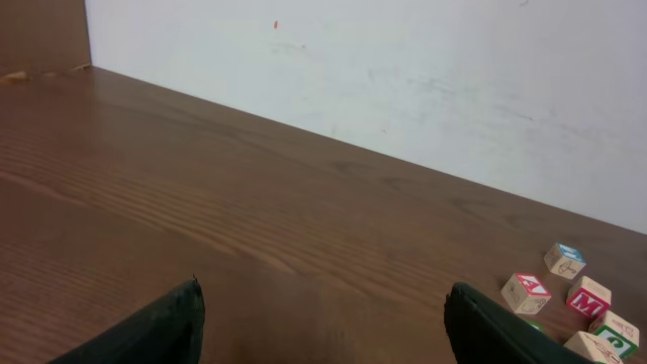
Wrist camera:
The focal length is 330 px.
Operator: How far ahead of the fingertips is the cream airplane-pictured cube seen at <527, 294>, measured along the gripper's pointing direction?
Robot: 18 cm
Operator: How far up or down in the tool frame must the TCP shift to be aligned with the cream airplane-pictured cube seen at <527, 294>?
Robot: 18 cm down
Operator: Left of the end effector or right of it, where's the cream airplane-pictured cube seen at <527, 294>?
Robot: Right
